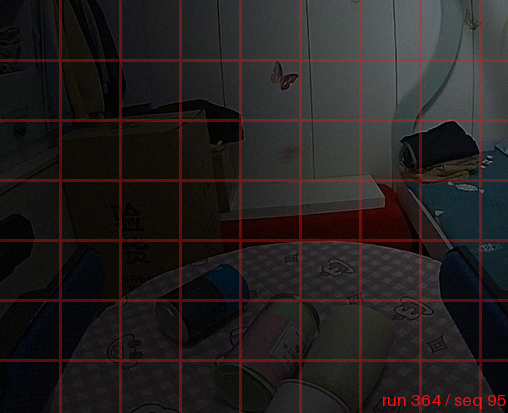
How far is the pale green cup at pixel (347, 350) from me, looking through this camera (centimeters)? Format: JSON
{"result_cm": 36.4}
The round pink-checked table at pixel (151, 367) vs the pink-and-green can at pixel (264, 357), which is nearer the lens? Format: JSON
{"result": "pink-and-green can"}
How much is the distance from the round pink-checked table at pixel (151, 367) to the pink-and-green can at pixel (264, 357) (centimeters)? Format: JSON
{"result_cm": 15.9}
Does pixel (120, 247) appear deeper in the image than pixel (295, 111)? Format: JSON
{"result": false}
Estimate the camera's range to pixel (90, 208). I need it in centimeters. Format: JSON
{"result_cm": 126.4}
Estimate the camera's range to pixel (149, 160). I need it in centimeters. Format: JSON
{"result_cm": 117.6}
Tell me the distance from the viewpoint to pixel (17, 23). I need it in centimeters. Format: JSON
{"result_cm": 116.7}
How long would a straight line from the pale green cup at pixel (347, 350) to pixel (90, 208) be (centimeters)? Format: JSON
{"result_cm": 109.3}
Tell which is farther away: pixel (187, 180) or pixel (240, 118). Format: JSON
{"result": "pixel (240, 118)"}
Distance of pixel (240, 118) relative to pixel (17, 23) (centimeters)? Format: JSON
{"result_cm": 98.6}
